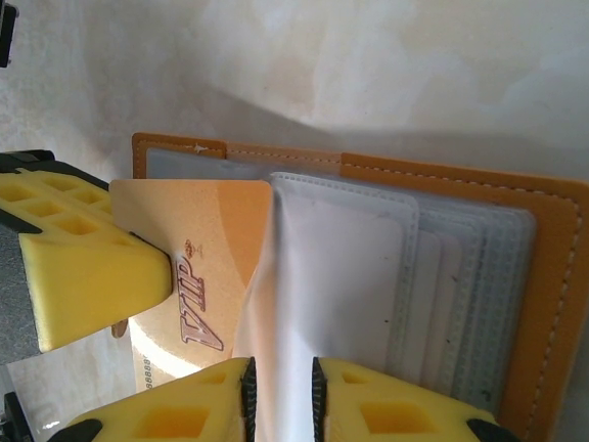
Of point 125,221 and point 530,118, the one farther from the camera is point 125,221.
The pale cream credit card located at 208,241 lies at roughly 113 mm from the camera.
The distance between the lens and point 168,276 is 121 mm.
